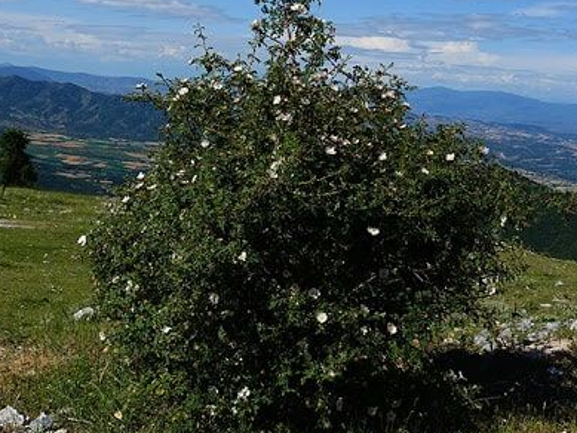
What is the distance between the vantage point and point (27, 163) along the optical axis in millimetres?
77313

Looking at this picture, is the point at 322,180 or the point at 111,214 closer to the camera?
the point at 322,180

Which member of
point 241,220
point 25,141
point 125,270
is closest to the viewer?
point 241,220

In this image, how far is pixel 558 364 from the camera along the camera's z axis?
14.1 metres

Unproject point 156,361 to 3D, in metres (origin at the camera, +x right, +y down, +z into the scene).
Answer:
(-1.87, 2.06, 11.07)

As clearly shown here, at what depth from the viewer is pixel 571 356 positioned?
14679 mm

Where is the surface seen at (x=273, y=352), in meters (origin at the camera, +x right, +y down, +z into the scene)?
(-0.19, 1.79, 10.21)

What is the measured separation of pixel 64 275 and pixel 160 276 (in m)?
19.9

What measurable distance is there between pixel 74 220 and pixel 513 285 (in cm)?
2556

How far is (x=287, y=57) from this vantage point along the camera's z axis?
10.9m

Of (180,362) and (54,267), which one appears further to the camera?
(54,267)

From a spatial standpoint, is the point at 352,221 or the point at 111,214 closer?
the point at 352,221

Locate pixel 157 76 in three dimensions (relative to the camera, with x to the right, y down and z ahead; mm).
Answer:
(-1938, -2087, 11463)

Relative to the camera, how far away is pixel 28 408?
38.5 feet

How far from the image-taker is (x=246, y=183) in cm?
984

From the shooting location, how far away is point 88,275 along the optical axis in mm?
29459

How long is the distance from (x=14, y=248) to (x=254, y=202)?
88.1 ft

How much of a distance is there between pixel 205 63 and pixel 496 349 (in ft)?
26.7

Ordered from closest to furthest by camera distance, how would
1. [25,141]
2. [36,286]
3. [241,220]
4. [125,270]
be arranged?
[241,220]
[125,270]
[36,286]
[25,141]

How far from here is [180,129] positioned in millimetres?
11090

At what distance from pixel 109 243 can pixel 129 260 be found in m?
1.03

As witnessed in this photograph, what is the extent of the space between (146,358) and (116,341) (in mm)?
494

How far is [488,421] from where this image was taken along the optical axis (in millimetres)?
11245
